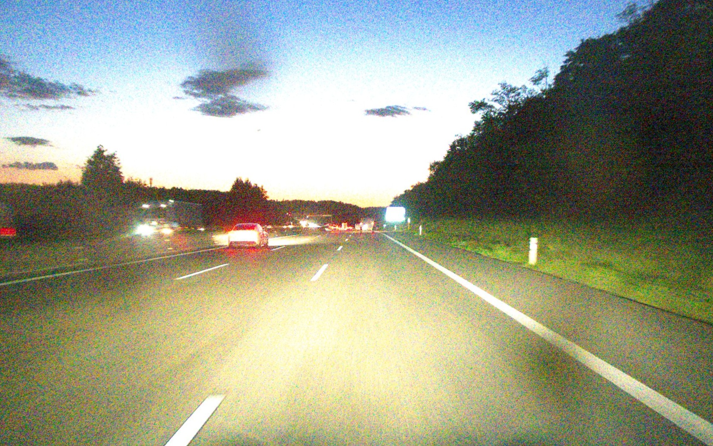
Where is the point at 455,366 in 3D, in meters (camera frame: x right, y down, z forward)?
(1.06, 1.45, 7.17)

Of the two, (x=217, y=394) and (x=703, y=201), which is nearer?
(x=217, y=394)

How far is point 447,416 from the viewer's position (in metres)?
5.36

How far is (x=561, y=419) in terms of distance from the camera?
5.36 metres

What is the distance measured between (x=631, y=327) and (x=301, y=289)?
7433 millimetres

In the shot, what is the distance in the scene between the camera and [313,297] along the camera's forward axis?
44.7ft

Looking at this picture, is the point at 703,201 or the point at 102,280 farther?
the point at 703,201

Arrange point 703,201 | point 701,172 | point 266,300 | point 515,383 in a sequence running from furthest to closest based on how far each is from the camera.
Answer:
1. point 701,172
2. point 703,201
3. point 266,300
4. point 515,383

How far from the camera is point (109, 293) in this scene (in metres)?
14.1

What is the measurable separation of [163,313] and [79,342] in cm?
271

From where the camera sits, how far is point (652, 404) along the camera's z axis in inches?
227

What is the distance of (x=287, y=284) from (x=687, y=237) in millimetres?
13366

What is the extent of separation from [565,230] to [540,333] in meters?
26.5

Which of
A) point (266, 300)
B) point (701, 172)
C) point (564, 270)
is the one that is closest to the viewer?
point (266, 300)

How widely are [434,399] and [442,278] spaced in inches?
498

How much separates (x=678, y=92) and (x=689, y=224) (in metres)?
28.8

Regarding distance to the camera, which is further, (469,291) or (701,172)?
(701,172)

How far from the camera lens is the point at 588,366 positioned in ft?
23.7

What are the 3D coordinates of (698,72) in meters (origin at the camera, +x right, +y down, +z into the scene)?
(21.19, -8.84, 41.02)

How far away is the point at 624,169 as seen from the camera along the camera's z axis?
32647mm

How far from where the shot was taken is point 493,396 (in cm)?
598

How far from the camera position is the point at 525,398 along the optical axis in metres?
5.88

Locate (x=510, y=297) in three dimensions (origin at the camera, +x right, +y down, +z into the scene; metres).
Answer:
(3.18, 1.47, 13.80)
